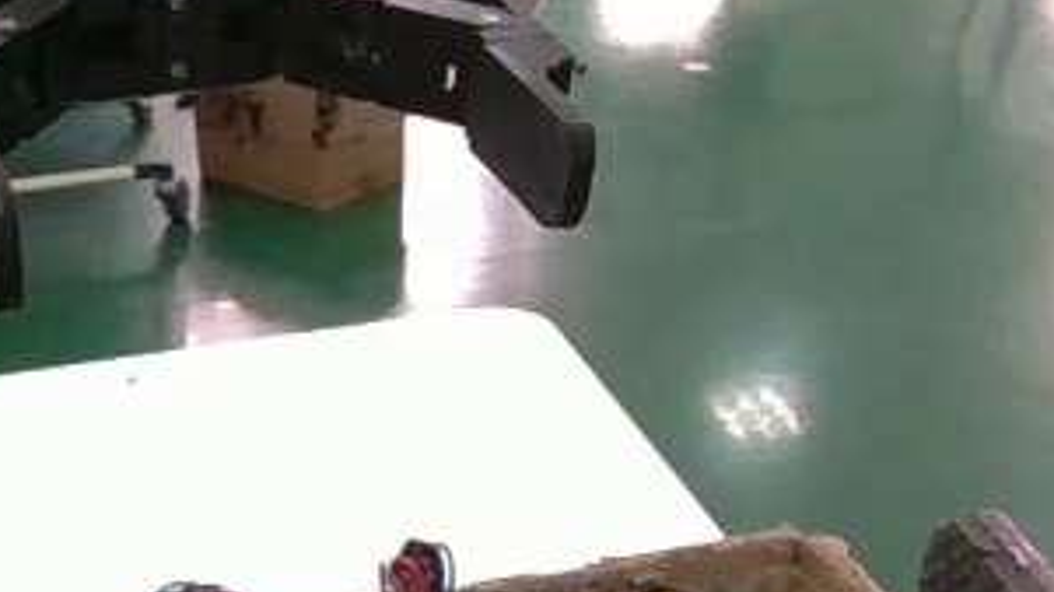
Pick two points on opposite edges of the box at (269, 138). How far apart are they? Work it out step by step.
True size ≈ 47.9 cm
Edge pixels: (196, 120), (400, 171)
Size in pixels = √((400 − 196)² + (171 − 120)²) = 210 px
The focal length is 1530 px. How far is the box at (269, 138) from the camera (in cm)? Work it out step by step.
Depth = focal length × true size / size in pixels = 1530 × 47.9 / 210 = 349.0 cm
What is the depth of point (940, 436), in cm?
250.8
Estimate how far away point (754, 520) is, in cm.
233.8
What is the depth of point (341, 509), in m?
1.001
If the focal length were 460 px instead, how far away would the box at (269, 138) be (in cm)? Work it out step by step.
Depth = focal length × true size / size in pixels = 460 × 47.9 / 210 = 104.9 cm
